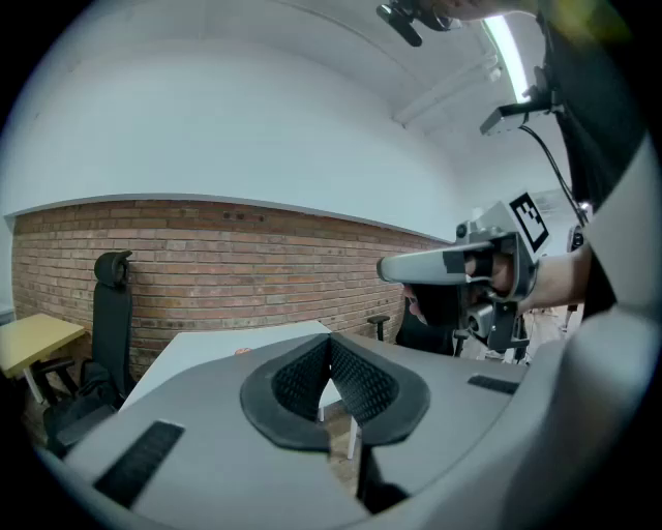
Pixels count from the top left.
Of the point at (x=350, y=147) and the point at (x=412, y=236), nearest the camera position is the point at (x=350, y=147).
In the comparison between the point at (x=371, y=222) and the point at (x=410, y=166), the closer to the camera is the point at (x=371, y=222).
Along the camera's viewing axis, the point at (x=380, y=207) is 1.125 metres out.
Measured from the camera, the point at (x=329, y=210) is 0.897 metres away.
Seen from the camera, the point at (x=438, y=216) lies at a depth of 1.689 metres.
